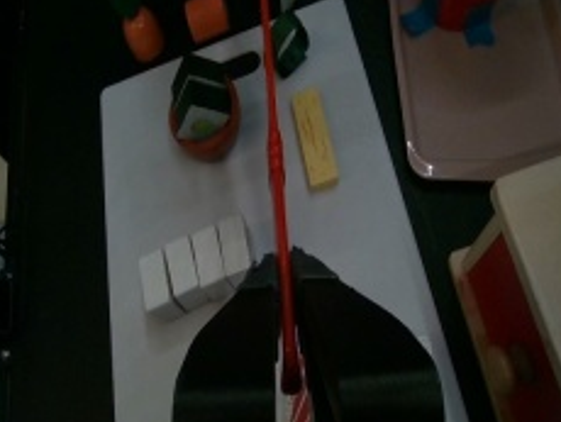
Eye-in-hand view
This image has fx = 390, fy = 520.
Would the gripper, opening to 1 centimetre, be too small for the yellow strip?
yes
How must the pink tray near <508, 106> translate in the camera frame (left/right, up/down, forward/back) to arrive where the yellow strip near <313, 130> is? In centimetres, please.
left 17.0 centimetres; down 1.4 centimetres; forward 1.8 centimetres
